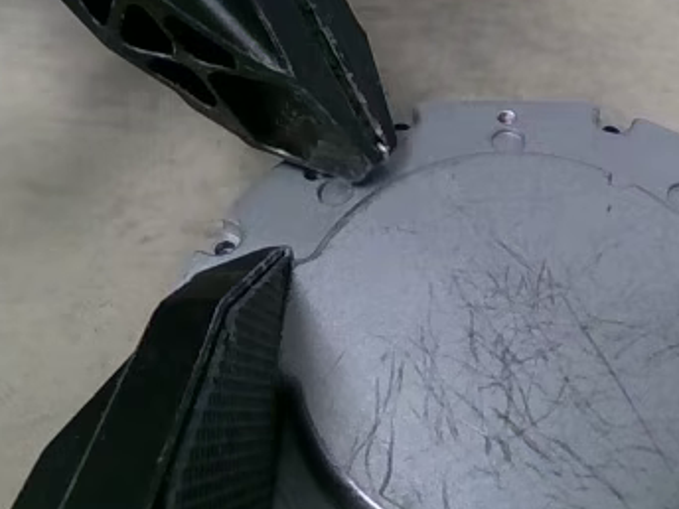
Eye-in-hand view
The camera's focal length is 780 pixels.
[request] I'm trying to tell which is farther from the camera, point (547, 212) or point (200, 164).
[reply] Point (200, 164).
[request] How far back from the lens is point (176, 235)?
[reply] Approx. 0.138 metres.
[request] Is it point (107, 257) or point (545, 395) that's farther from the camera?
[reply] Point (107, 257).
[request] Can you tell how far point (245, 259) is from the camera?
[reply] Approx. 0.100 metres.
